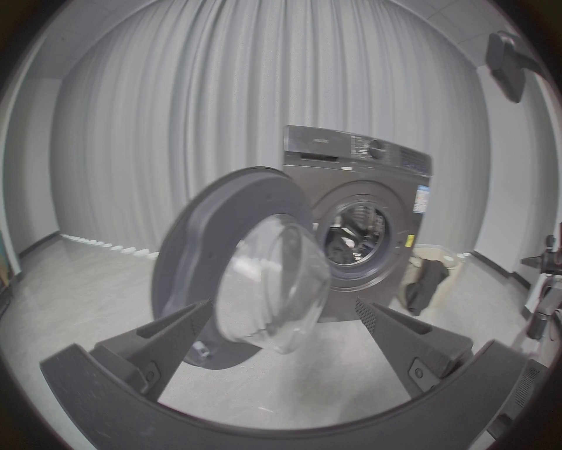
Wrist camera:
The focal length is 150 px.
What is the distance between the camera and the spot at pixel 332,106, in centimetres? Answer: roughly 81.6 centimetres
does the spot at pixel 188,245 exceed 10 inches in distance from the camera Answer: no
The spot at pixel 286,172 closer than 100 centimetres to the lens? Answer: yes
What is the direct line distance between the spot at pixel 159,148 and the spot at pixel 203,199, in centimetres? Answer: roughly 113.5 centimetres
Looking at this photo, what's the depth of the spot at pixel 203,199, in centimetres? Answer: roughly 17.3 centimetres
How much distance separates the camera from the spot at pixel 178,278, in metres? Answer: roughly 0.155 metres
